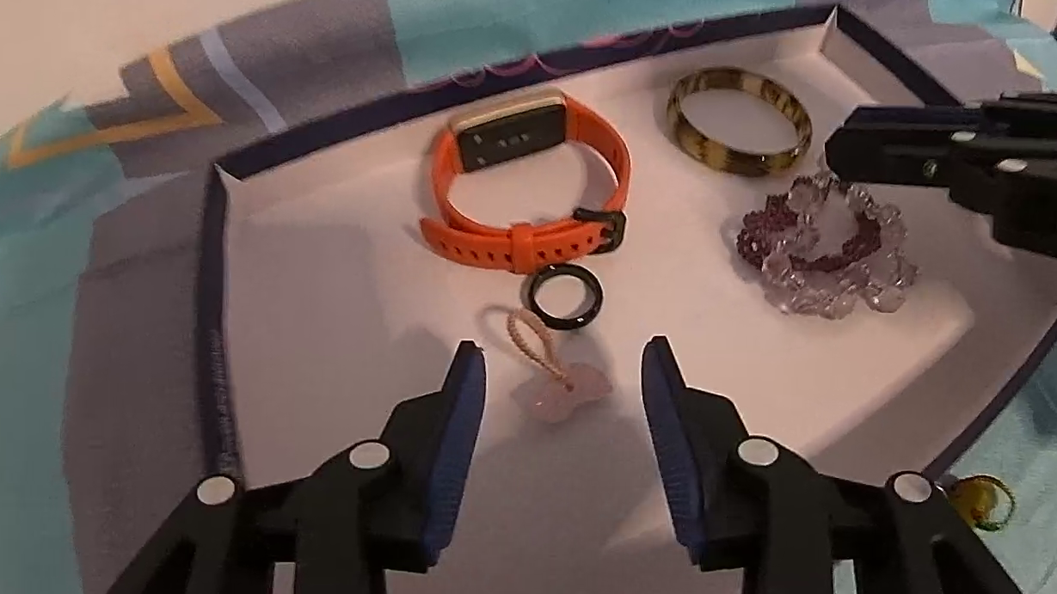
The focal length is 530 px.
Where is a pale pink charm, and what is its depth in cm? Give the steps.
Position in the image: (554, 401)
Opposite edges: (532, 409), (601, 372)
Span in pixels = sqrt((601 - 532)^2 + (409 - 372)^2) = 78 px
Real span ≈ 2.2 cm
Distance from the camera = focal length * real span / span in pixels = 530 * 2.2 / 78 = 14.9 cm
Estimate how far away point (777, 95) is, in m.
0.215
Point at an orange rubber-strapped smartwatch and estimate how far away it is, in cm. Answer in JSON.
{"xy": [520, 125], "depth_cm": 18.3}
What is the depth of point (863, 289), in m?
0.157
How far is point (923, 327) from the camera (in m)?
0.149
